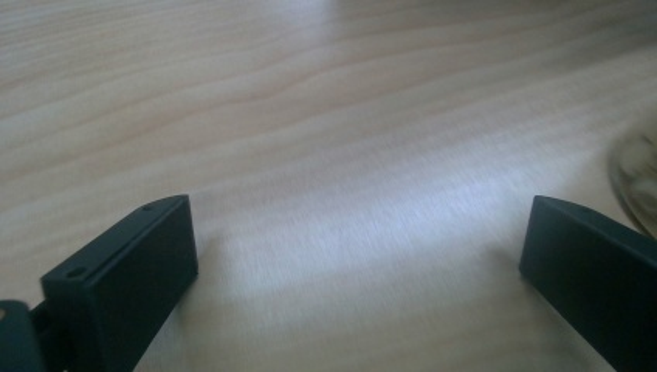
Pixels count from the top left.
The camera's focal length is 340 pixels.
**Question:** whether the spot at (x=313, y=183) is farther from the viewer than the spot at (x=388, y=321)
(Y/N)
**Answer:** Y.

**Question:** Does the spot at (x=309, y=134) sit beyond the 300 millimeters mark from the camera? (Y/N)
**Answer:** N.

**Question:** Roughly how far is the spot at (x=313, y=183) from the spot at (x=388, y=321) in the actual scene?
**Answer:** About 52 millimeters.

